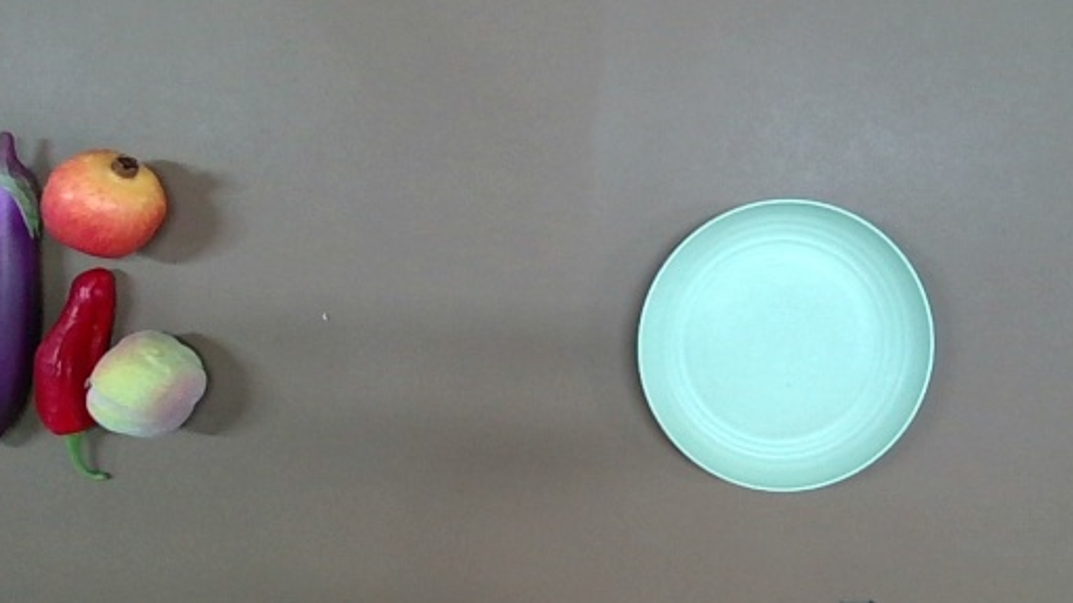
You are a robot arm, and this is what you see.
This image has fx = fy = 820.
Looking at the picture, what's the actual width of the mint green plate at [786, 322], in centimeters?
Approximately 22.5 cm
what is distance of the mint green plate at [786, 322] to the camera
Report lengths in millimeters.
Approximately 636 mm
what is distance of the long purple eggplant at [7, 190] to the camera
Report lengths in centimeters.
Approximately 63.0 cm
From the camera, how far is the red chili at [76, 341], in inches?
Approximately 24.7 in
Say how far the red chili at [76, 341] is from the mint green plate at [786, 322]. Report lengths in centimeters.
Approximately 55.3 cm
